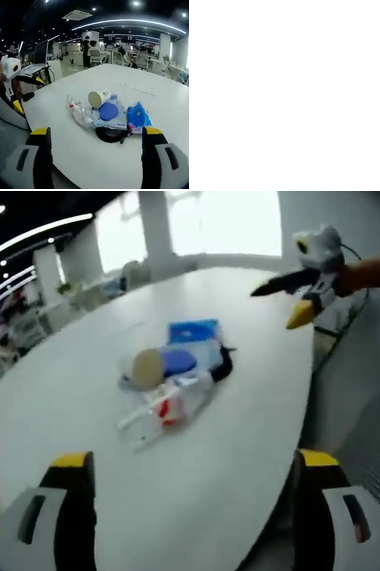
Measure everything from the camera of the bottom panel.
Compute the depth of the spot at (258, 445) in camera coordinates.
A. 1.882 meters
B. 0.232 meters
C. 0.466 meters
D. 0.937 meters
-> B. 0.232 meters
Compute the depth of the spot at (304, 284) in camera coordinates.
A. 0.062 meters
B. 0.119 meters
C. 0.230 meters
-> C. 0.230 meters
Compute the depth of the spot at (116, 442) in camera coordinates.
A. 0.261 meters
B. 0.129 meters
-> A. 0.261 meters
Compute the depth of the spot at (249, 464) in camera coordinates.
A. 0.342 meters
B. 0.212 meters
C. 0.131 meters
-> B. 0.212 meters
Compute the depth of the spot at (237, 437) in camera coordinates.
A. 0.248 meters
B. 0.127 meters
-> A. 0.248 meters
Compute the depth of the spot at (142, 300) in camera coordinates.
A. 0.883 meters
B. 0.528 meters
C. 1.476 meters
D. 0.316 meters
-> A. 0.883 meters
